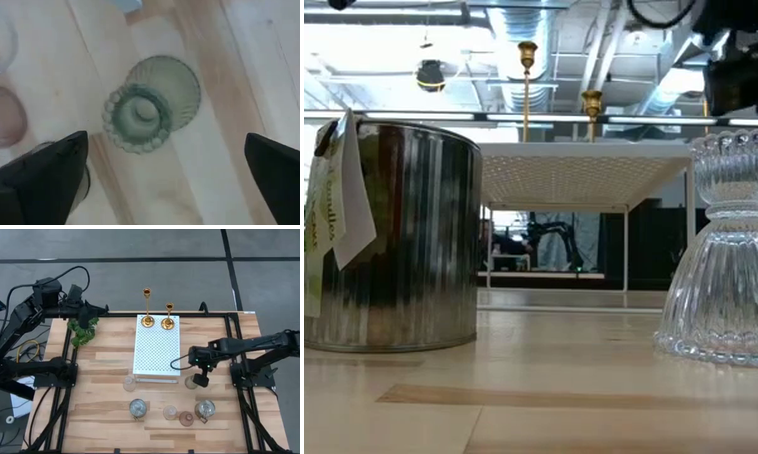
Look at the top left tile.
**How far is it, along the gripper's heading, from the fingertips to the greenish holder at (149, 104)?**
It's 0.9 in.

